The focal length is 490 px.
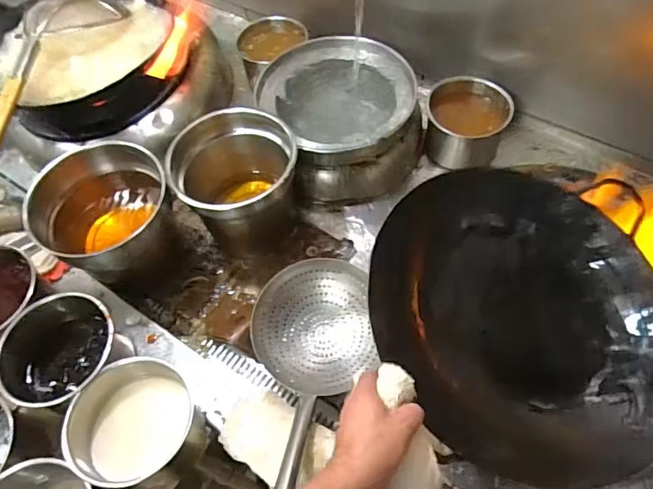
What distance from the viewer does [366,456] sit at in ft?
1.464

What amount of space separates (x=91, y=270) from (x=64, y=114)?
1.238ft

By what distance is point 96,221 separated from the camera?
0.893 m

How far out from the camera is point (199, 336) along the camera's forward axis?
0.902 meters

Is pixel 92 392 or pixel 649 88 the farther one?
pixel 649 88

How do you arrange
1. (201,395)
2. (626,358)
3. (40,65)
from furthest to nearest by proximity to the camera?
1. (40,65)
2. (201,395)
3. (626,358)

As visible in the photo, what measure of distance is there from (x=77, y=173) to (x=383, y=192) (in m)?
0.569

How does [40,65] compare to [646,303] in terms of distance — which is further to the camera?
[40,65]

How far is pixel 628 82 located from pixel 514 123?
21.5cm

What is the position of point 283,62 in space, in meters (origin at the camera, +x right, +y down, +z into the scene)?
(-0.092, -0.389, 1.049)

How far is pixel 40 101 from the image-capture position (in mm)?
963

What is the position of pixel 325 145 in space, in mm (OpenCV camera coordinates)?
(-2, -182, 907)

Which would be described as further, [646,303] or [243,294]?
[243,294]

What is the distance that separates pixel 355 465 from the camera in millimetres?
442

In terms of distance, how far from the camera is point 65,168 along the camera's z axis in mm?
834

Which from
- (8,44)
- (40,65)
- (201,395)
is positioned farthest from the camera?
(8,44)

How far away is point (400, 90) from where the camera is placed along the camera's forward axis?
0.978 metres

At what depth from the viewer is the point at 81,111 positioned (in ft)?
3.312

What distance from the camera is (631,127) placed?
0.975m

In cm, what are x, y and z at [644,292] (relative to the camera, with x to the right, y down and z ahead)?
(44.4, 6.6, 68.6)

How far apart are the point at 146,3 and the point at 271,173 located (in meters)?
0.551

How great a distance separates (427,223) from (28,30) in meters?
0.879

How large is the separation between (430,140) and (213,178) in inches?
17.72
